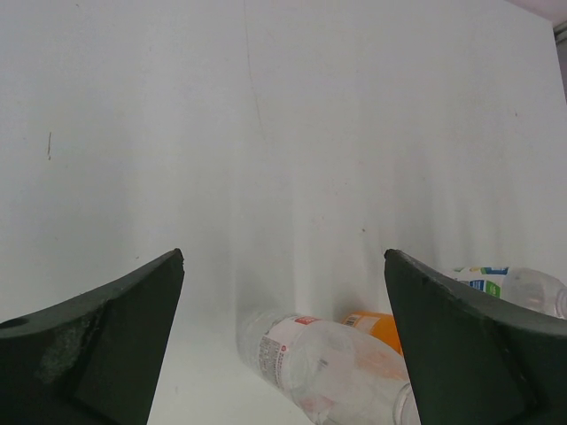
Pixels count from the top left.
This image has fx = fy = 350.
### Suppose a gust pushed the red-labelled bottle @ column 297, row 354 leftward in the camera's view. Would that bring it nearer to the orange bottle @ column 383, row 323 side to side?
No.

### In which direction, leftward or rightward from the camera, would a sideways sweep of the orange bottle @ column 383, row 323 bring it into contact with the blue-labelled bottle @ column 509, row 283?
Rightward.

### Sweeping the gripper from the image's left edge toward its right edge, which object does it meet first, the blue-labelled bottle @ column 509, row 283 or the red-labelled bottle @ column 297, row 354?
The red-labelled bottle.

